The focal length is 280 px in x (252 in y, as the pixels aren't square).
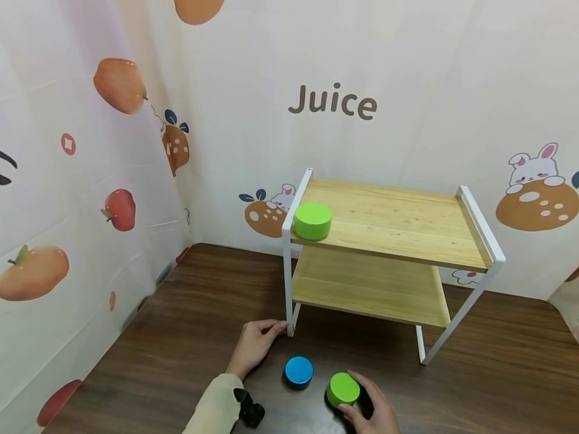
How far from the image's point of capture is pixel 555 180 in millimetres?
499

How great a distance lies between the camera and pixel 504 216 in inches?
22.56

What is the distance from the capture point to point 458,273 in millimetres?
716

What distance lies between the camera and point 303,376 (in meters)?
0.518

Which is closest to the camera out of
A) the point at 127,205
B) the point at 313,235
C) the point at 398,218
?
the point at 313,235

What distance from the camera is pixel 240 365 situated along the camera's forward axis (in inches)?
20.21

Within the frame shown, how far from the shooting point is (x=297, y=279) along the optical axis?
565mm

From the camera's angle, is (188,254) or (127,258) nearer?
(127,258)

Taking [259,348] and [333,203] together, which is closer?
[333,203]

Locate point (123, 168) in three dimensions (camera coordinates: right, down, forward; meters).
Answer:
(-0.323, -0.105, 0.560)

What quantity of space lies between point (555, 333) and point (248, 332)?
68.9cm

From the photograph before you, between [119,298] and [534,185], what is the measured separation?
885 mm

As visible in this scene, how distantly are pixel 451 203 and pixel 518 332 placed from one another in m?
0.407

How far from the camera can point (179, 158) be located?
706 mm

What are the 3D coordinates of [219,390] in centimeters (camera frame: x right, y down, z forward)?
(-11.5, 31.9, 46.8)

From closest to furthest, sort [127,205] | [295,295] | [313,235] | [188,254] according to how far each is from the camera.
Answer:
[313,235] < [295,295] < [127,205] < [188,254]

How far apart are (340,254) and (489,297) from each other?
17.27 inches

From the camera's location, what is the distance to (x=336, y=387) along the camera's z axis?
0.489 m

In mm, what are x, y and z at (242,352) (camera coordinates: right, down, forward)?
(-88, 284, 532)

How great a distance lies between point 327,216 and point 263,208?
0.320 meters

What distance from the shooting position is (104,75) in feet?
1.552

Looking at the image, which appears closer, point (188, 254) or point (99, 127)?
point (99, 127)

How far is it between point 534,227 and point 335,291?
0.438 meters
